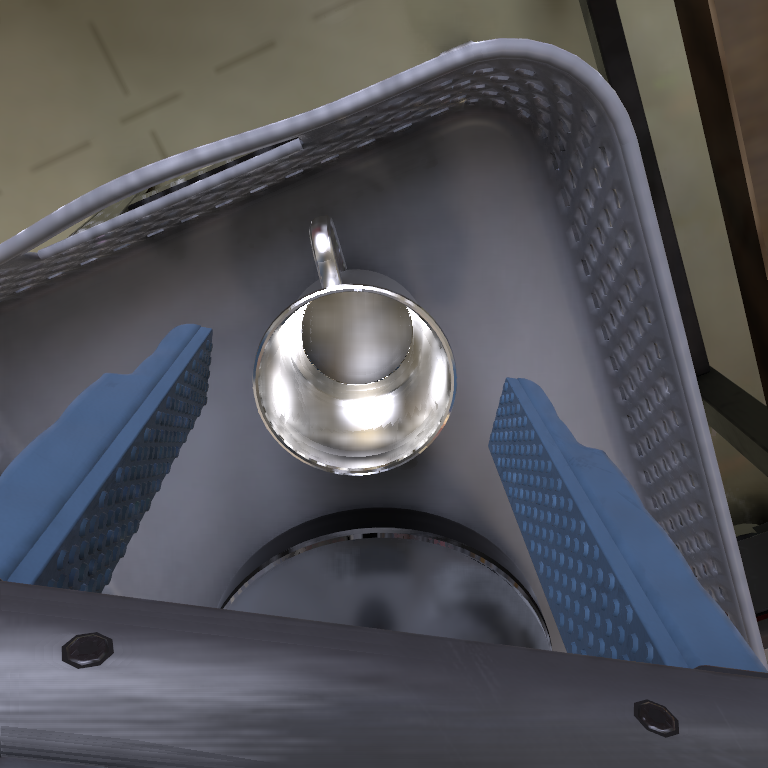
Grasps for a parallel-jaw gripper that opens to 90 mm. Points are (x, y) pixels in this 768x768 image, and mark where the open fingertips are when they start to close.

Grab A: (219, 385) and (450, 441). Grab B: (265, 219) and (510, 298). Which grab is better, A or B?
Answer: A

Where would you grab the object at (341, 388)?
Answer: [[231, 349], [479, 357]]

